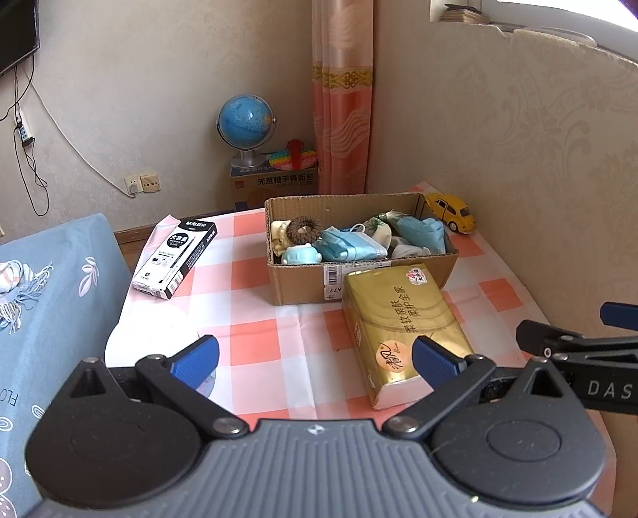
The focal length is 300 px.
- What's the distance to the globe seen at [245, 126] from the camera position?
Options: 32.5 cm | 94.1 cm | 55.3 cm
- 94.1 cm
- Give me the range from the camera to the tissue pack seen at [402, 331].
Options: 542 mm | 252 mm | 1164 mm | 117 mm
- 252 mm
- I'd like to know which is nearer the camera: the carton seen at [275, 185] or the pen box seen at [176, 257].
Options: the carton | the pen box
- the pen box
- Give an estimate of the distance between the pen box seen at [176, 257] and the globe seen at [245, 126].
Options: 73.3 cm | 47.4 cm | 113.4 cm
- 73.3 cm
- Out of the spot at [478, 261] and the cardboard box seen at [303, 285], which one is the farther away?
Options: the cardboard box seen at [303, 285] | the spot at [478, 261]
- the spot at [478, 261]
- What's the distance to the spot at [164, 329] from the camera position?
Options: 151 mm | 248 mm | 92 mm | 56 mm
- 248 mm
